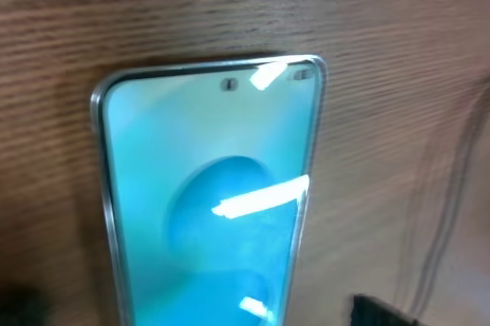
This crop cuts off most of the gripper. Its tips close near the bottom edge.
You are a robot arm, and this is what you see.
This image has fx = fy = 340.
Prompt: What left-right and up-down translation of the end effector aligns it with the phone near <204, 126>, leaving depth alone, in inches? Tell me briefly.
Response: Shift 0.1 in to the right and 1.9 in up.

Prompt: Depth to the phone near <204, 126>, please. [inches] Tell me briefly.
Response: I'd say 3.7 in.

